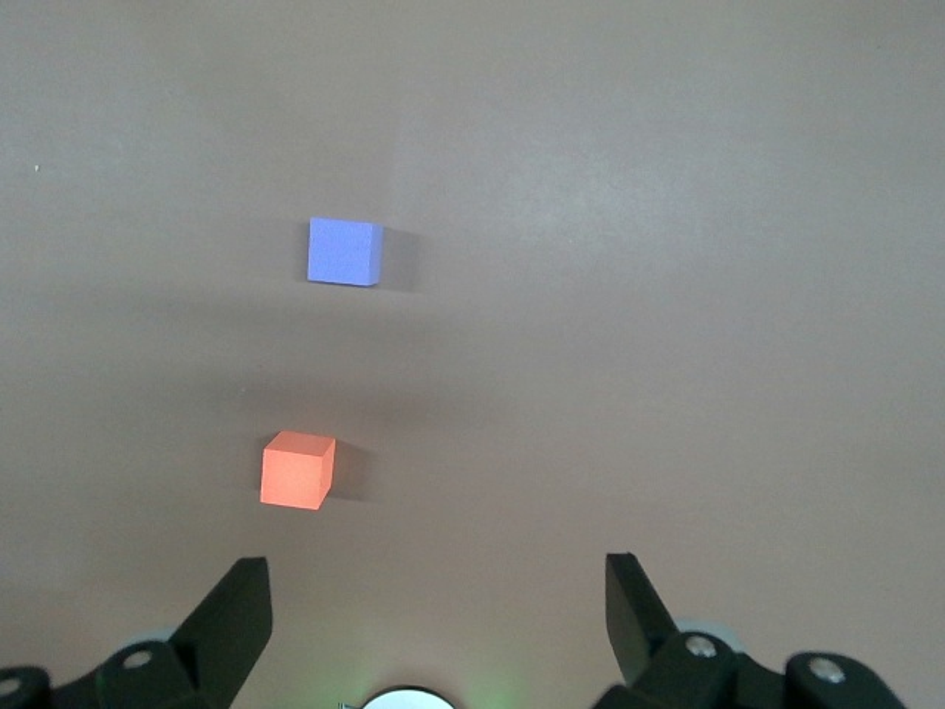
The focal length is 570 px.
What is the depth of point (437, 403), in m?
0.641
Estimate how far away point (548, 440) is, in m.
0.647
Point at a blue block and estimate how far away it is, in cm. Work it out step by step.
Location: (343, 247)
Edge pixels: (341, 282), (348, 222)
Apparent size = √((348 - 341)² + (282 - 222)²) = 60 px
Actual size ≈ 5.8 cm
Distance = focal length · actual size / apparent size = 570 · 5.8 / 60 = 55.1 cm
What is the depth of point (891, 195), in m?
0.587
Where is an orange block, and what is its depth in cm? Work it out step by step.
Location: (297, 458)
Edge pixels: (293, 505), (301, 433)
Apparent size = √((301 - 293)² + (505 - 433)²) = 72 px
Actual size ≈ 7.8 cm
Distance = focal length · actual size / apparent size = 570 · 7.8 / 72 = 61.8 cm
